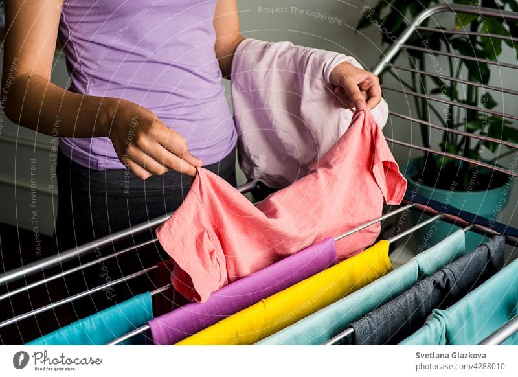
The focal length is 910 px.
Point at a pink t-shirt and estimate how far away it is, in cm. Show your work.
Pixel: (283, 216)
Opposite edges: (172, 258), (397, 167)
Size in the image = sqrt((397 - 172)**2 + (258 - 167)**2) = 243 px
True size ~ 40.0 cm
Distance = focal length * true size / size in the image = 910 * 40.0 / 243 = 149.8 cm
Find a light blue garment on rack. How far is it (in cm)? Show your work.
Pixel: (370, 296)
Opposite edges: (258, 342), (463, 241)
Size in the image = sqrt((463 - 258)**2 + (342 - 241)**2) = 229 px
True size ~ 35.7 cm
Distance = focal length * true size / size in the image = 910 * 35.7 / 229 = 141.9 cm
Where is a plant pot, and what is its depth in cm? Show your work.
Pixel: (456, 200)
Opposite edges: (408, 188), (498, 213)
Size in the image = sqrt((498 - 408)**2 + (213 - 188)**2) = 93 px
True size ~ 26.7 cm
Distance = focal length * true size / size in the image = 910 * 26.7 / 93 = 261.3 cm
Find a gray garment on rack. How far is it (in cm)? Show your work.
Pixel: (428, 297)
Opposite edges: (339, 343), (504, 245)
Size in the image = sqrt((504 - 339)**2 + (343 - 245)**2) = 192 px
True size ~ 30.6 cm
Distance = focal length * true size / size in the image = 910 * 30.6 / 192 = 145.0 cm
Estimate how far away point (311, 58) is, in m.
1.64
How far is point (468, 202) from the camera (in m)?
2.57
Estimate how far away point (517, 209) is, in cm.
287.7
